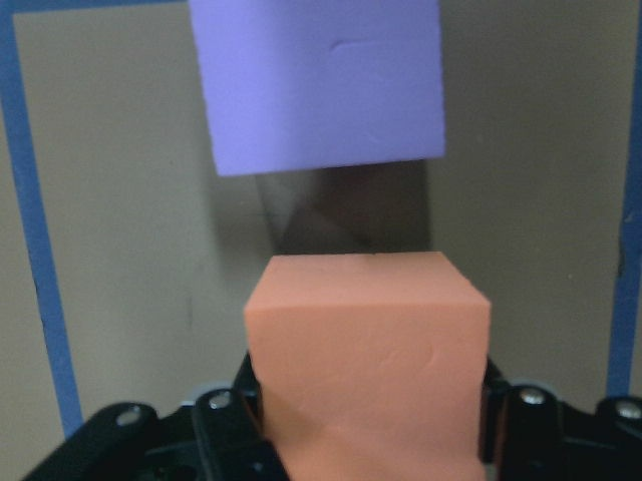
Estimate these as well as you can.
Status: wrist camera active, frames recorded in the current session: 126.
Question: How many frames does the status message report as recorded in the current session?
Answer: The status message reports 126 frames.

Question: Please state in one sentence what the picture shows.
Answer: The picture shows a black gripper with an orange block between its jaws, near a purple block above a surface marked with blue tape.

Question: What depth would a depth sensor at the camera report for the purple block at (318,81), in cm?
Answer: The purple block at (318,81) sits 11.7 centimetres from the camera.

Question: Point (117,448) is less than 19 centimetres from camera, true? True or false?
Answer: true

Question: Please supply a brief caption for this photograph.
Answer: Gripper with orange and purple blocks

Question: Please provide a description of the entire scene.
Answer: An orange block is positioned between the dark jaws of a gripper at the bottom of the view. A purple block is visible beyond it, at the top of the image. The grey-beige surface beneath is marked with strips of blue tape along the top and both sides.

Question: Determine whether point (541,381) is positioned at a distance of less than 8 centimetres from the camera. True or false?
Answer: false

